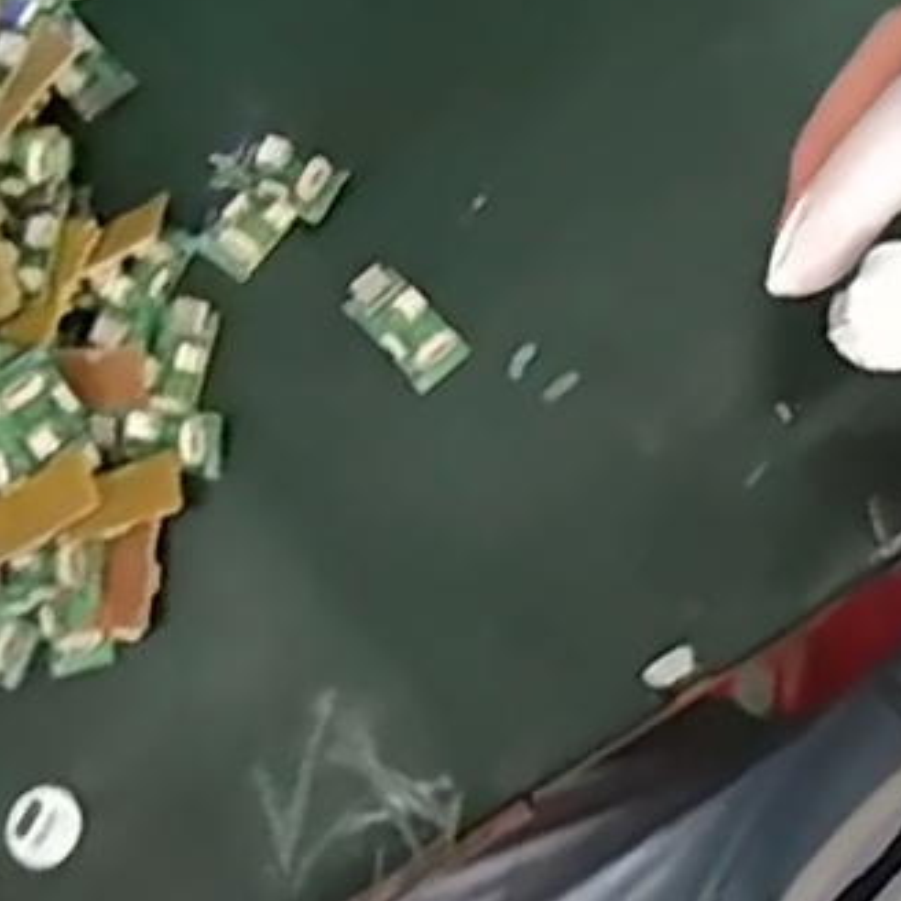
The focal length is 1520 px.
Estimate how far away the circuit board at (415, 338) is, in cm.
37.4
